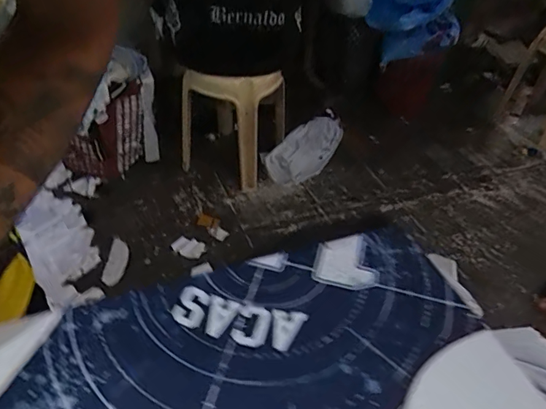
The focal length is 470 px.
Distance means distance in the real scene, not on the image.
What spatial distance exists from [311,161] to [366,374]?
4.755 ft

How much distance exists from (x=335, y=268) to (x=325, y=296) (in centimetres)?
3.4

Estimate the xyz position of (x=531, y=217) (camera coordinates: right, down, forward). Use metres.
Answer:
(0.938, 0.046, 1.688)

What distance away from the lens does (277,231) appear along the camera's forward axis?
159.0 cm

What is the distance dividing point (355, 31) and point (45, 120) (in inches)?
66.41

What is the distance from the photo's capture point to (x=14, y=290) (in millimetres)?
477

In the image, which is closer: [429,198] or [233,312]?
[233,312]

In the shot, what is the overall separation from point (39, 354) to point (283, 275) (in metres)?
0.219

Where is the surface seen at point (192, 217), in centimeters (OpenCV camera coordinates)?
(-27.3, 4.3, 158.5)

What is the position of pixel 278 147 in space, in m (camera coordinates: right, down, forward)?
(0.022, -0.218, 1.767)

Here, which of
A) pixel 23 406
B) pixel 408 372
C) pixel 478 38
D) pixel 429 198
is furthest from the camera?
pixel 478 38

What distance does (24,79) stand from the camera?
1.114 feet

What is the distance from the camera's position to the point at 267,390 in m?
0.360

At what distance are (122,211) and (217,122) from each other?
20.62 inches

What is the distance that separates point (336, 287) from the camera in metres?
0.444

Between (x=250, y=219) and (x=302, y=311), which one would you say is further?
(x=250, y=219)

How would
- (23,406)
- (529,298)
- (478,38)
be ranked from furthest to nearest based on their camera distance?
1. (478,38)
2. (529,298)
3. (23,406)

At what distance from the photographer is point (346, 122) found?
6.706 ft

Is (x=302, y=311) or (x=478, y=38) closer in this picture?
(x=302, y=311)

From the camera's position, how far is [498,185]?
1.804 metres

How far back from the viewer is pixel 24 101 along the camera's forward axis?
339 mm

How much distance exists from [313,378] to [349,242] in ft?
0.524

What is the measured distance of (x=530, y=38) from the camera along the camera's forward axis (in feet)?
5.677
